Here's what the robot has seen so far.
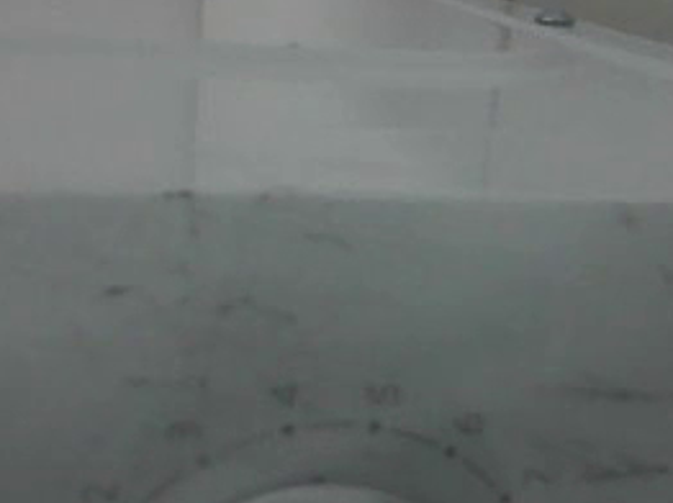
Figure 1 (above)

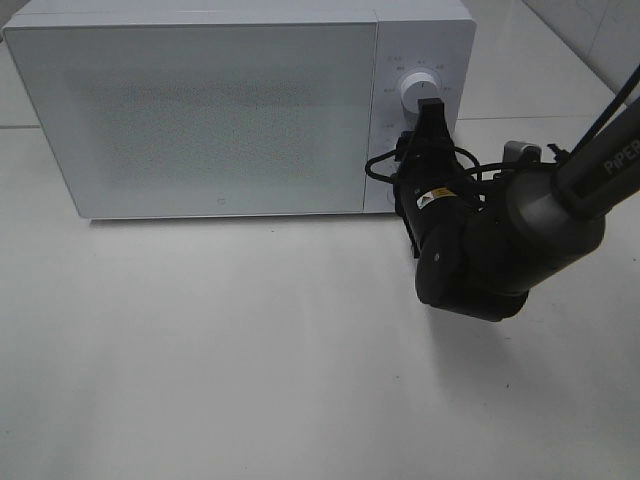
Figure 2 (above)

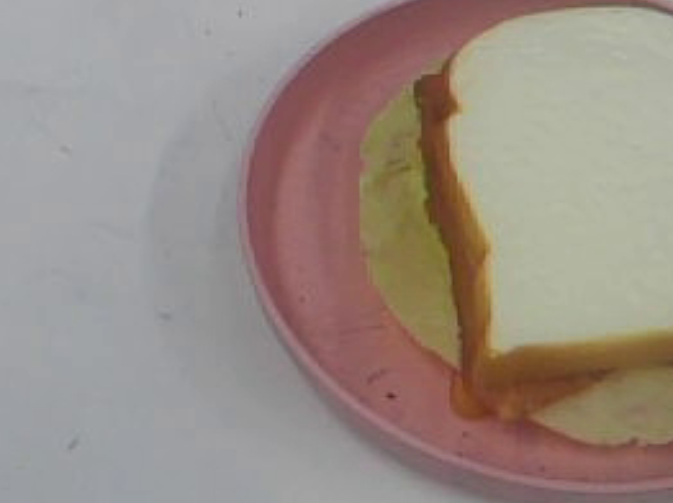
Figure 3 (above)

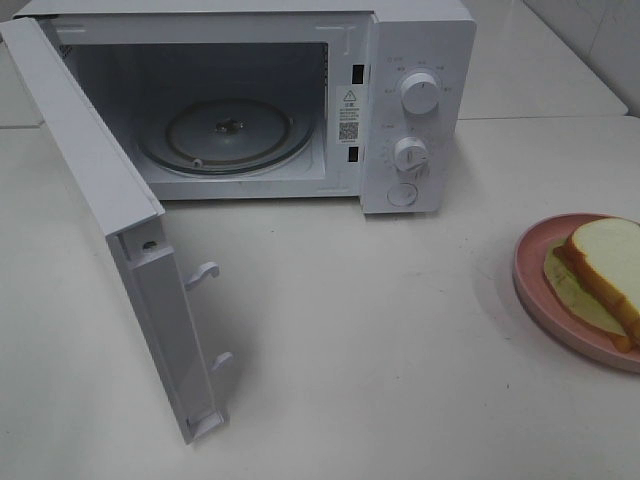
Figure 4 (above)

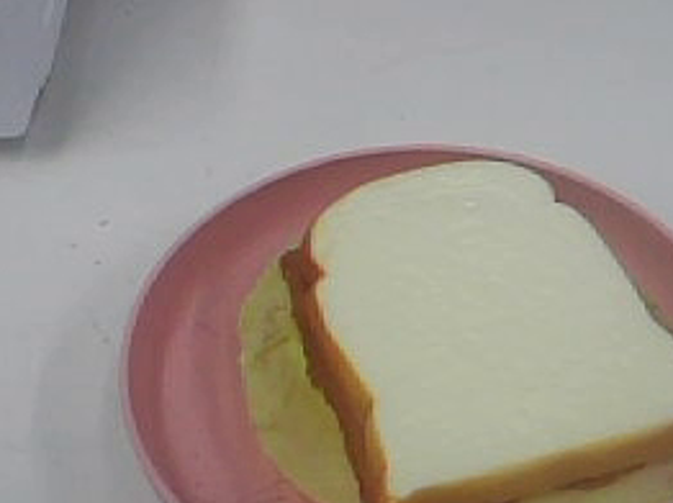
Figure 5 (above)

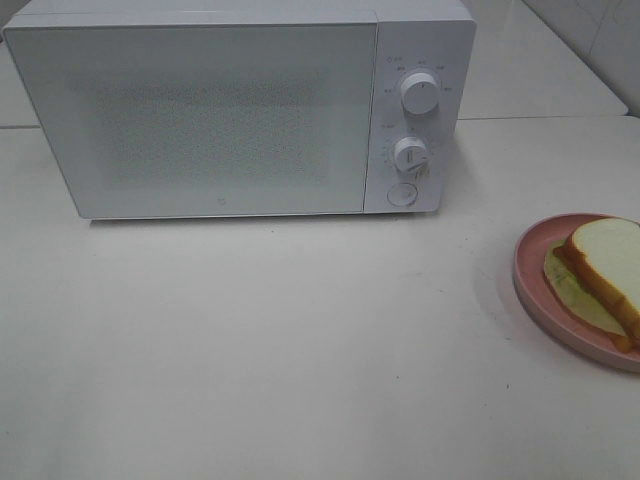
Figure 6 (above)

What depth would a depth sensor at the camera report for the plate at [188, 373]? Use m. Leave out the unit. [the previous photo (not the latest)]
0.454
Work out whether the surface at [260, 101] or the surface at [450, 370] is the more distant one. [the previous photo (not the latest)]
surface at [260, 101]
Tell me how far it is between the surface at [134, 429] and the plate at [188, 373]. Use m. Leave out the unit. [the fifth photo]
0.047
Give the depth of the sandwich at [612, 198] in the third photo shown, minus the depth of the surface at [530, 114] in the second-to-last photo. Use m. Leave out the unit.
-0.164
